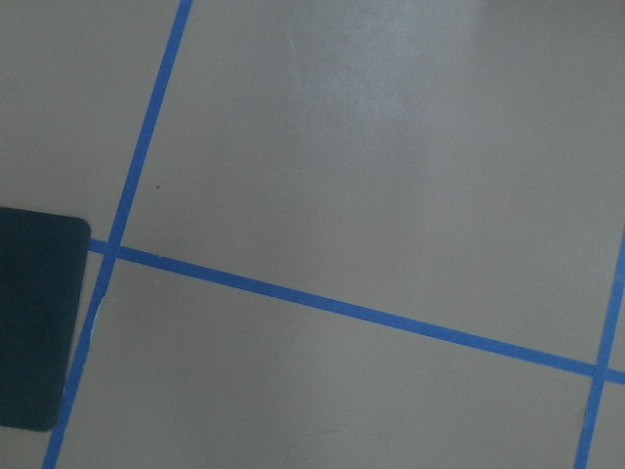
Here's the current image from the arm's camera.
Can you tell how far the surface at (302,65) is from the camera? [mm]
367 mm
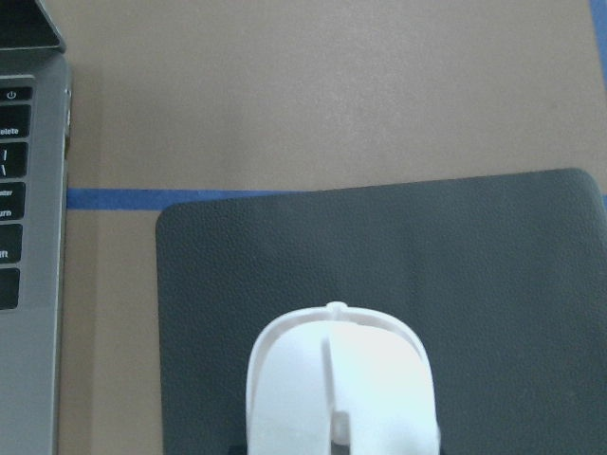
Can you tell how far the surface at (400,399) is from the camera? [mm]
134 mm
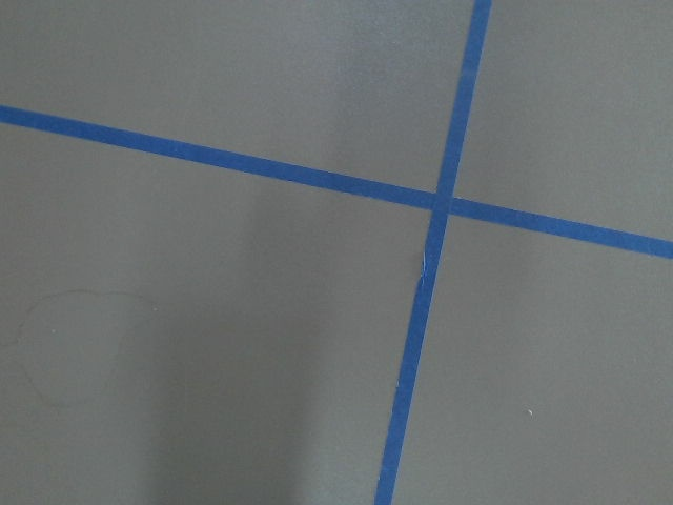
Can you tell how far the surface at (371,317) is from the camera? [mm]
290 mm
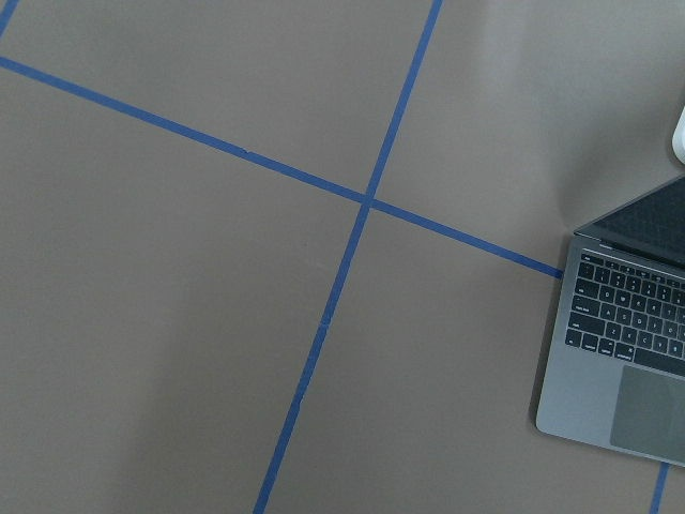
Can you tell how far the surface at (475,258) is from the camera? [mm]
528 mm
